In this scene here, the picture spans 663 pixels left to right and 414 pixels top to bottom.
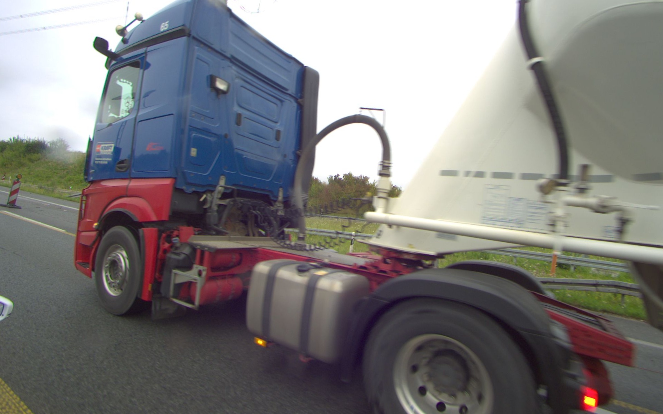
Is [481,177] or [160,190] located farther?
[160,190]

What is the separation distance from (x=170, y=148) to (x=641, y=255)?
4.01 metres

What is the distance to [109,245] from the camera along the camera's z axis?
13.7 feet

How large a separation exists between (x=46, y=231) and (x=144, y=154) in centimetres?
845

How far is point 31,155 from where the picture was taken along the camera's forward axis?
62137 mm

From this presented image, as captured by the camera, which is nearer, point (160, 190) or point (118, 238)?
point (160, 190)

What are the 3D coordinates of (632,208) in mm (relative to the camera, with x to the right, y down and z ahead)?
(1773, -47, 2020)

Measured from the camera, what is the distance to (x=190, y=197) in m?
3.44

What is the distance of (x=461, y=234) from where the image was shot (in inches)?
104

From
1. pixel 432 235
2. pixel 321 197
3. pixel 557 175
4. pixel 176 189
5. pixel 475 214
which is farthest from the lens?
pixel 321 197

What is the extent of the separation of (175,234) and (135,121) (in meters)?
1.56

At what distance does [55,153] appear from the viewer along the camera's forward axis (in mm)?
62891

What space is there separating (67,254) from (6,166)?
74.4 meters

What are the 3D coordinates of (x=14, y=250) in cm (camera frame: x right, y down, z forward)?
(-631, 66, 675)

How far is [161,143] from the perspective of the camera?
3.75 m

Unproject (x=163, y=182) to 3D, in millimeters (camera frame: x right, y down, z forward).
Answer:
(-1841, -356, 3704)

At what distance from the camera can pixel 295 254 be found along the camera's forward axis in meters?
3.81

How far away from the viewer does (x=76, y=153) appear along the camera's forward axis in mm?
61899

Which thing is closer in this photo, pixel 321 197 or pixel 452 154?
pixel 452 154

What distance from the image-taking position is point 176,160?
362 cm

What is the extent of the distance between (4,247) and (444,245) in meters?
8.77

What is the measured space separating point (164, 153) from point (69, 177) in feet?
206

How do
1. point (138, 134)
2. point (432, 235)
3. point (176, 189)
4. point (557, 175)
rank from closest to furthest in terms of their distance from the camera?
point (557, 175) < point (432, 235) < point (176, 189) < point (138, 134)
